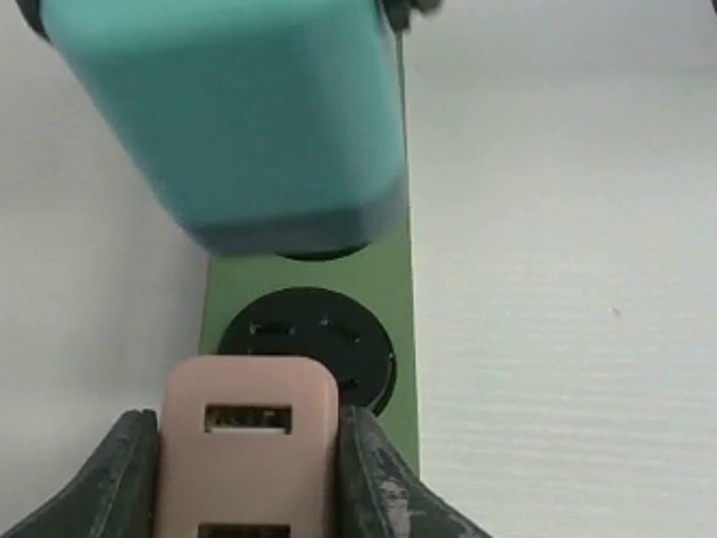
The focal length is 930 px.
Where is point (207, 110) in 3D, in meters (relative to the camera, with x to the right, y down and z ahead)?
(-0.013, -0.013, 0.079)

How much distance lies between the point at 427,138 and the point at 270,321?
0.100 meters

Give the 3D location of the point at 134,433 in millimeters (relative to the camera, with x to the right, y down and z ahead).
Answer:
(-31, 23, 125)

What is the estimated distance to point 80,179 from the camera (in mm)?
254

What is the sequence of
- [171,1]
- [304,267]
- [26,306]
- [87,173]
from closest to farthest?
1. [171,1]
2. [304,267]
3. [26,306]
4. [87,173]

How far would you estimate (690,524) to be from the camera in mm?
208

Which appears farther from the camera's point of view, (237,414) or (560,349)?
(560,349)

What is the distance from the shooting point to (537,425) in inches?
8.66

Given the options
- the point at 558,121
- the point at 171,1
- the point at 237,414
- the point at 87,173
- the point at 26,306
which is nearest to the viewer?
the point at 171,1

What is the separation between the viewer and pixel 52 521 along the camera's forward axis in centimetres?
9.4

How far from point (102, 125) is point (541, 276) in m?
0.131

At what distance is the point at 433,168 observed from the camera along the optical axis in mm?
266

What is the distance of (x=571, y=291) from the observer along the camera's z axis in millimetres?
243

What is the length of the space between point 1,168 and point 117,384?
0.263 feet

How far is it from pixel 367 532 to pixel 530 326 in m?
0.147

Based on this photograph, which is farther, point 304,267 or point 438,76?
point 438,76

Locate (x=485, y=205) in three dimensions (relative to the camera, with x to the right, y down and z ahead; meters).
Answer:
(0.034, -0.017, 0.259)

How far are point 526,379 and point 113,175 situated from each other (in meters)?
0.124

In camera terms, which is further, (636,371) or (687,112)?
(687,112)

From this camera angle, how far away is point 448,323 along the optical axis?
23.5 centimetres

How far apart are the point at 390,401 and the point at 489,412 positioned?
0.043 m

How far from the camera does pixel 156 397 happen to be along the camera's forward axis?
0.709 ft

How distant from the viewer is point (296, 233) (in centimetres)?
9.9
